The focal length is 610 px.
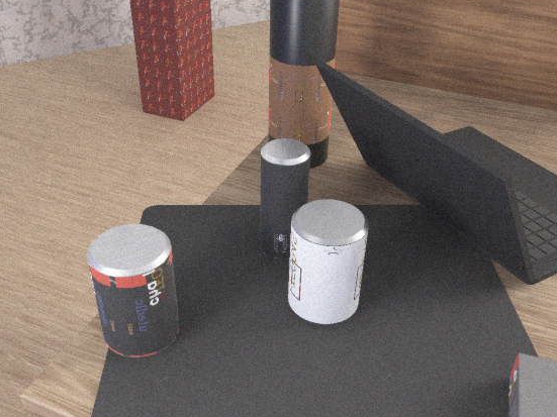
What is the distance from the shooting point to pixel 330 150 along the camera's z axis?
3.018 feet

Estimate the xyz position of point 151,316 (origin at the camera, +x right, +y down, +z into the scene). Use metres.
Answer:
(-0.116, 0.098, 0.554)

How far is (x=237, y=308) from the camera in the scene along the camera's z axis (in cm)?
64.1

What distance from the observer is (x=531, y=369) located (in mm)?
538

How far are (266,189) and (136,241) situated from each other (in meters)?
0.164

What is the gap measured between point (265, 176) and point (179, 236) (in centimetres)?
15.4

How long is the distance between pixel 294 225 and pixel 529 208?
1.203 feet

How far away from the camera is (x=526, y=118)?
1.022 metres

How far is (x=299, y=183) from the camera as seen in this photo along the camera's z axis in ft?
2.127

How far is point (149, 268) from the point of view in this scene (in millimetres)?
527

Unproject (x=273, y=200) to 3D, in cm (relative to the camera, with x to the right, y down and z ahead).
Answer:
(-0.5, -0.9, 65.8)

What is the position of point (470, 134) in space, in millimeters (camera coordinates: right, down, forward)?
(295, -113, 946)

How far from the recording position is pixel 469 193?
0.633 m

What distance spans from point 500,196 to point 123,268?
13.71 inches

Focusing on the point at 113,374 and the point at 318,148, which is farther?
the point at 318,148

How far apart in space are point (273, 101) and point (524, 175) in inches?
14.22

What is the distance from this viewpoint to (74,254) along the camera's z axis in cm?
207.1

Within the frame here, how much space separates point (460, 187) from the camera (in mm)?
642

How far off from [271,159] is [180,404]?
0.257 m
